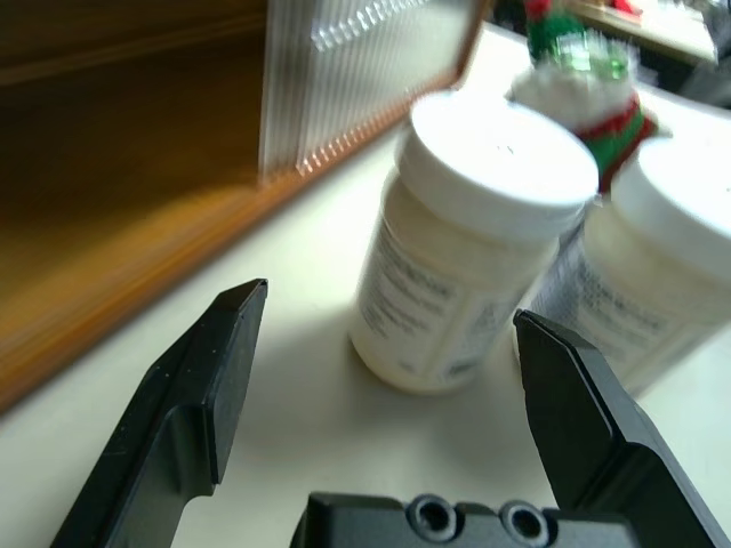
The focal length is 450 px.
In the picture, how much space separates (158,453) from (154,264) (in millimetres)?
137

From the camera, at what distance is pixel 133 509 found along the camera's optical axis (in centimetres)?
5.8

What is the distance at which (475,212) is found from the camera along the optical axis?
0.122 meters

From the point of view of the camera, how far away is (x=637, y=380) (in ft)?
0.536

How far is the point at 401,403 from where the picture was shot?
0.568 feet

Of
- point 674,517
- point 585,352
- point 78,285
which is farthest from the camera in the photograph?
point 78,285

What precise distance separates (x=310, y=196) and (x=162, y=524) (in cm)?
20.1

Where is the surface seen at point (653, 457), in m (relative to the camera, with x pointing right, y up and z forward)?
(0.044, -0.028, 0.068)

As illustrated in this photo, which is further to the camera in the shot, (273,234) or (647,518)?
(273,234)

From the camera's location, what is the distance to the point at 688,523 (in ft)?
0.207

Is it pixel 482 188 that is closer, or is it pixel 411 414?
pixel 482 188

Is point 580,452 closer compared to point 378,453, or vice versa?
point 580,452

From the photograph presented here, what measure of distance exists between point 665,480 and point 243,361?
75 mm

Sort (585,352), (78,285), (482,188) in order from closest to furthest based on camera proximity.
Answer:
(585,352) < (482,188) < (78,285)

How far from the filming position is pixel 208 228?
0.203 metres

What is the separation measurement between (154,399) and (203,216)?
154mm

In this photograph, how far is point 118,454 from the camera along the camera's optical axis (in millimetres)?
61

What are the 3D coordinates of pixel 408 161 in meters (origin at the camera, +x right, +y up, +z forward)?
(0.012, 0.034, 0.132)

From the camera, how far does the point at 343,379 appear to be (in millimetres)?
177

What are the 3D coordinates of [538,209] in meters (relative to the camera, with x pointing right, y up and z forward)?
(0.045, 0.018, 0.119)

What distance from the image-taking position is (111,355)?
17.0cm

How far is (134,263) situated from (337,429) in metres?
0.106

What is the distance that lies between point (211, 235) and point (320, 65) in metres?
0.090
